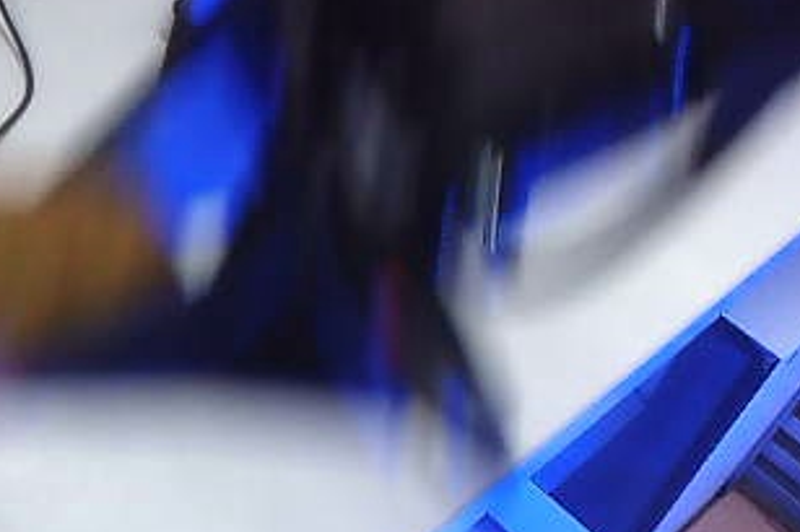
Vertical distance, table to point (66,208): 16.6 centimetres.
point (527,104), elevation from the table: 20.8 centimetres.
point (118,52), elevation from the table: 0.0 centimetres.
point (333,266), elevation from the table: 19.8 centimetres.
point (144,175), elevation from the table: 16.2 centimetres.
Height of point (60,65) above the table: 0.0 centimetres.
